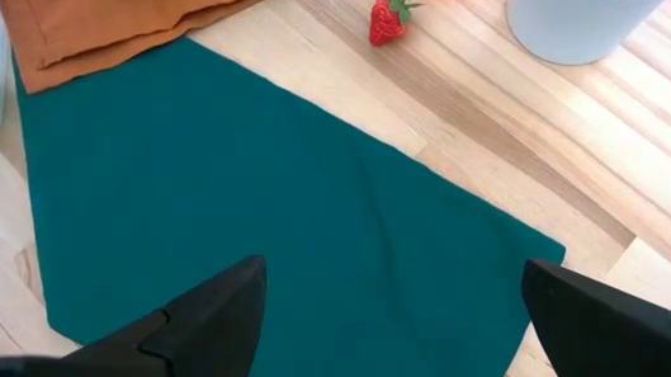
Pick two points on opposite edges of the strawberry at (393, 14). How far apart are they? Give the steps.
Actual span ≈ 2.8 cm
Edge pixels: (373, 6), (408, 20)
Span in pixels = √((408 − 373)² + (20 − 6)²) = 38 px
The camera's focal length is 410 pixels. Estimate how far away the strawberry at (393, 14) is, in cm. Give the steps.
Distance = focal length × actual span ÷ span in pixels = 410 × 2.8 ÷ 38 = 30.2 cm
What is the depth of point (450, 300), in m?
0.276
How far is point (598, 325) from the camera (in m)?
0.081
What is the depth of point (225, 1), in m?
0.335
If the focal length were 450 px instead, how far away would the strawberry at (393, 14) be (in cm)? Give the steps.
Distance = focal length × actual span ÷ span in pixels = 450 × 2.8 ÷ 38 = 33.2 cm
